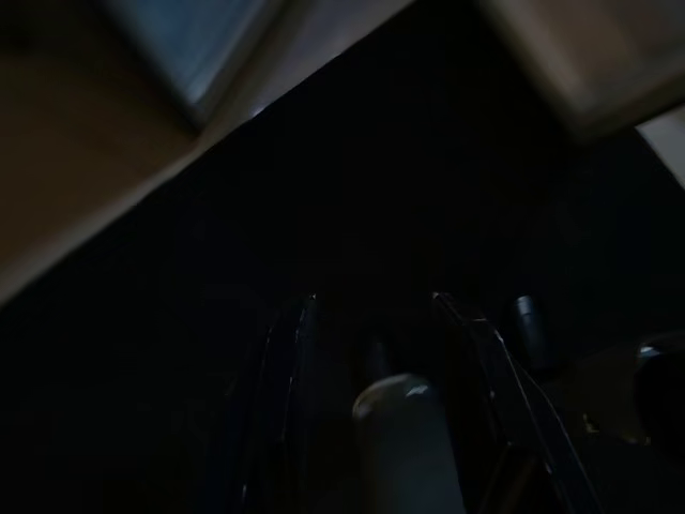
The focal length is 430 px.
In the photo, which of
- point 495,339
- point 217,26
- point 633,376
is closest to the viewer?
point 495,339

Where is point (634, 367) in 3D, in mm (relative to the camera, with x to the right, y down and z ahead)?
(240, 92, 347)

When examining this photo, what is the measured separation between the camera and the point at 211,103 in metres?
0.57

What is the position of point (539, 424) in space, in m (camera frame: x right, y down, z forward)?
(0.033, 0.028, 0.071)

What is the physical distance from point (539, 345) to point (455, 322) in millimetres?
567

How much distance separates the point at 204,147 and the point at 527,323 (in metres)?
0.52

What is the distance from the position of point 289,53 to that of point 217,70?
0.13 m

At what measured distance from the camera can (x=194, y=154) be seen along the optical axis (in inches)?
23.86

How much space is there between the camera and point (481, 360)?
76mm

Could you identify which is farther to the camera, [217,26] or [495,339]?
[217,26]

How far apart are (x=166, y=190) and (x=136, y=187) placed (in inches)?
1.75

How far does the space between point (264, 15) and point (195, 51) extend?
0.12 m

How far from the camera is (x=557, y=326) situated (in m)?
0.63

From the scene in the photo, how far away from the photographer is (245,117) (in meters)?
0.62

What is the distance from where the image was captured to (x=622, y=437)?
0.37 meters

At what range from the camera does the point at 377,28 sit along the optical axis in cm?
65.1

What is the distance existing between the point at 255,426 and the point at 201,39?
0.55 metres

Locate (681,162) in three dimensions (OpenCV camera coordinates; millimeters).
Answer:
(550, -154, 684)

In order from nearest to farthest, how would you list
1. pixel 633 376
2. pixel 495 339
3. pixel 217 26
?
pixel 495 339, pixel 633 376, pixel 217 26

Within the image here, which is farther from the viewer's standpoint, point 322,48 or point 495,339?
point 322,48

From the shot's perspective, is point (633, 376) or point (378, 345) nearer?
point (633, 376)

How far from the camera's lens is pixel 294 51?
0.63 metres

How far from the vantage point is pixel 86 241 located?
597 mm
